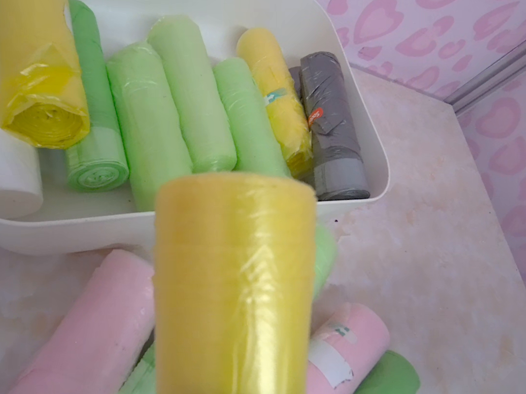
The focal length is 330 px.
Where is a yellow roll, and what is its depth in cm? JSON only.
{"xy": [233, 222], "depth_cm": 6.3}
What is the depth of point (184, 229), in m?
0.066
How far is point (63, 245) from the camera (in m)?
0.214
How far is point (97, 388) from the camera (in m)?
0.184
